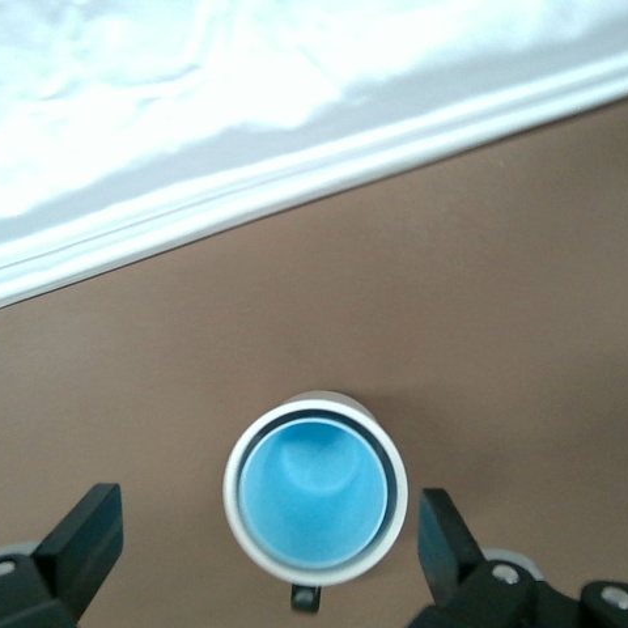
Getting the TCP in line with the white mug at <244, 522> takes 2.1 cm left and 5.2 cm down.
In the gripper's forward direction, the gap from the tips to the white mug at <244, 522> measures 9.6 cm.
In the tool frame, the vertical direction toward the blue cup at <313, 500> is down.
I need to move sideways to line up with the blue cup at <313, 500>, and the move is 1.6 cm right.
